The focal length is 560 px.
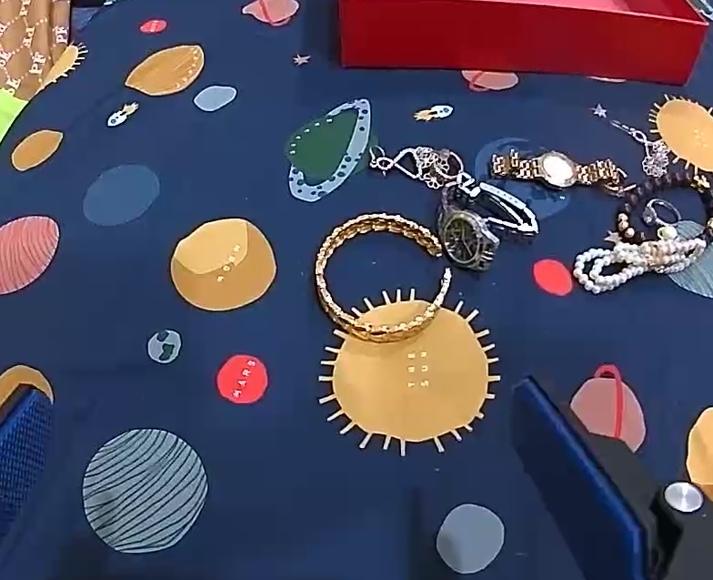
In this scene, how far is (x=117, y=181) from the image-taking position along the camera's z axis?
265 mm

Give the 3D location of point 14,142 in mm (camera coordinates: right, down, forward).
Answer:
(-206, -86, 284)

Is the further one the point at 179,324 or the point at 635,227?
the point at 635,227

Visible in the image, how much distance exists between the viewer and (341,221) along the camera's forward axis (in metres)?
0.255

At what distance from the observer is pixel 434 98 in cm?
30.0

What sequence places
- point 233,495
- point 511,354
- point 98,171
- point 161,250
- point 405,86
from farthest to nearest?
point 405,86, point 98,171, point 161,250, point 511,354, point 233,495

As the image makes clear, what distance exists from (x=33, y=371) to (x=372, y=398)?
0.140 metres

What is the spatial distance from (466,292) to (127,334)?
14.3cm

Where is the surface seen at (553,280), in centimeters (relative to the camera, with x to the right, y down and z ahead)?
(8.8, -0.2, 23.8)

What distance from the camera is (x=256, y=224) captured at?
0.826ft

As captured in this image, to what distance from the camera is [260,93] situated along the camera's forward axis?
0.996 feet

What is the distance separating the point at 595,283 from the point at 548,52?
153mm

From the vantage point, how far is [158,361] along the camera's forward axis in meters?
0.212

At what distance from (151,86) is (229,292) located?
16.4 cm

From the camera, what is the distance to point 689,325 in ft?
0.738

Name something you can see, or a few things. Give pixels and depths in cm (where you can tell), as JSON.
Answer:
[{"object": "empty red tray", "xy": [514, 52], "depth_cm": 30.3}, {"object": "pearl bracelet", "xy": [637, 259]}, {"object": "dark bead bracelet", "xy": [682, 198]}, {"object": "dark blue planet cloth", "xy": [186, 539], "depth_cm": 17.5}, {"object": "dark-faced watch", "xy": [470, 229], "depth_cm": 23.3}, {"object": "silver chain", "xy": [418, 163]}]

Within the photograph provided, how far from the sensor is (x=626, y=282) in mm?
238

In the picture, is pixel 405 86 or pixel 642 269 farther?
pixel 405 86
